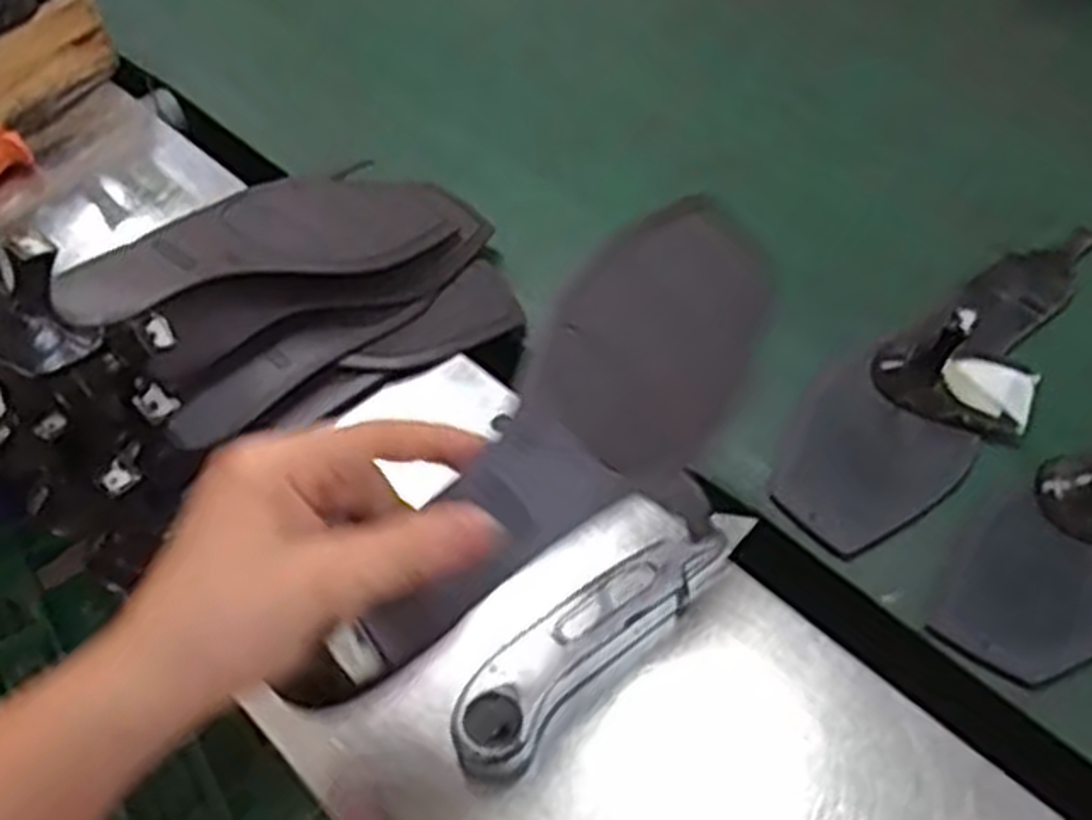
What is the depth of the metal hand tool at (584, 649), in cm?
46.7
